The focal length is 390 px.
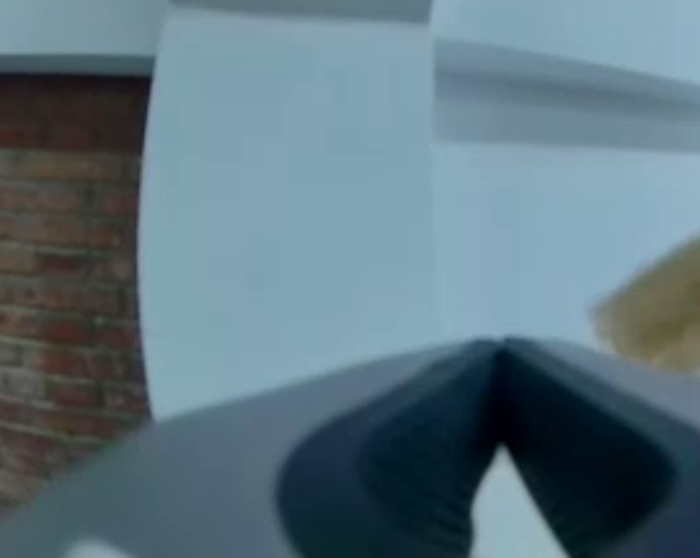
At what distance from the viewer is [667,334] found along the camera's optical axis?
0.144m

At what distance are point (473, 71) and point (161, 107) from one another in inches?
21.94

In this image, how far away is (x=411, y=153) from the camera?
53.4cm

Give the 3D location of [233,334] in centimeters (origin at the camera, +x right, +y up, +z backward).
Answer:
(-15.3, -7.6, -56.2)

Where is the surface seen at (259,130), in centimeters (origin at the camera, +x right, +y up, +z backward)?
(-13.0, 19.2, -52.4)

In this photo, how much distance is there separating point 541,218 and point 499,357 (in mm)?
751

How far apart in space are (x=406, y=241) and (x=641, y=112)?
0.769 metres

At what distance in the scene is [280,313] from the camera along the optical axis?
1.836 feet

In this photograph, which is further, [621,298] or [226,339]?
[226,339]

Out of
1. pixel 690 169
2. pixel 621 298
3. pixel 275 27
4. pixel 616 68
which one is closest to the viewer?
pixel 621 298

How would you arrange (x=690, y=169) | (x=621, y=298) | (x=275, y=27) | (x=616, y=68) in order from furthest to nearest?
(x=690, y=169) → (x=616, y=68) → (x=275, y=27) → (x=621, y=298)

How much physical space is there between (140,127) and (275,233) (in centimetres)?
36.5

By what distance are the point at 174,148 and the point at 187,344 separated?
256 millimetres

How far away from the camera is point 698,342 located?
0.433ft

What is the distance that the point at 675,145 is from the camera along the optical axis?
0.763m

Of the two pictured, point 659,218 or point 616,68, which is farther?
point 659,218

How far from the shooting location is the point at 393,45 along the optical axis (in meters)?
0.513

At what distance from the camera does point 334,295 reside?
1.830 feet

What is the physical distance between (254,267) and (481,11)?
548 millimetres

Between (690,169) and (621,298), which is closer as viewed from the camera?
(621,298)

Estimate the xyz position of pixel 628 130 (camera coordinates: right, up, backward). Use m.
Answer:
(0.679, 0.339, -0.745)

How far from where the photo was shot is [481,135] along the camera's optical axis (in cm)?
72.6

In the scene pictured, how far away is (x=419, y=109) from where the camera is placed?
1.729ft
